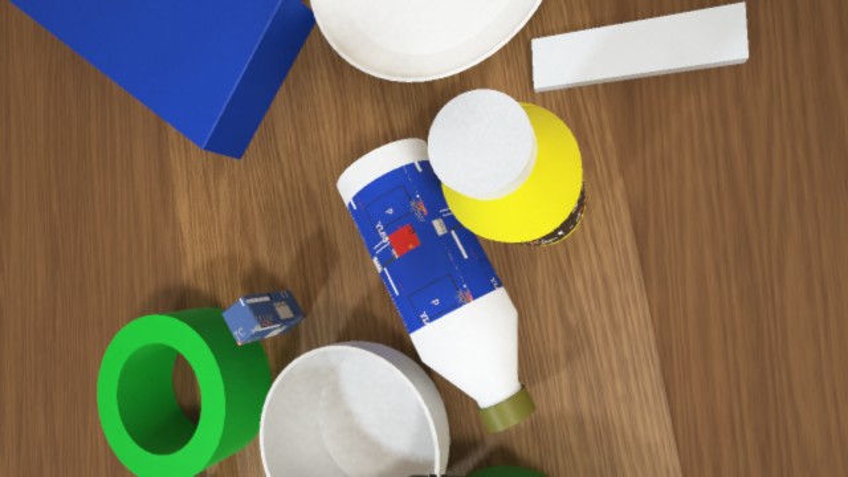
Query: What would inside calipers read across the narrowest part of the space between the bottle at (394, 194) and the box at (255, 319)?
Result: about 81 mm
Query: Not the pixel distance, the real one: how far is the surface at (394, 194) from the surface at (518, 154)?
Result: about 138 mm
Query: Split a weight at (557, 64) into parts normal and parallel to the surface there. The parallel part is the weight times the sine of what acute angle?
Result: about 0 degrees
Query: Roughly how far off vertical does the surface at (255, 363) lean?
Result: about 0 degrees
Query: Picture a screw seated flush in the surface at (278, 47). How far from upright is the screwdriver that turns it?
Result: about 90 degrees
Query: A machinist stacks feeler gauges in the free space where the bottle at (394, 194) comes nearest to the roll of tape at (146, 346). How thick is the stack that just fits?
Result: about 126 mm
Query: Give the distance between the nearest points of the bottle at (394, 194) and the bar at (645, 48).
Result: about 73 mm
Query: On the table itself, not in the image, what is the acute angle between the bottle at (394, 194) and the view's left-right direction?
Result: about 62 degrees
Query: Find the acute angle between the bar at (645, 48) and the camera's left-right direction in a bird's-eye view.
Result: about 2 degrees
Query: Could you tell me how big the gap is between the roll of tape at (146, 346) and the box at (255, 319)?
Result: about 23 mm
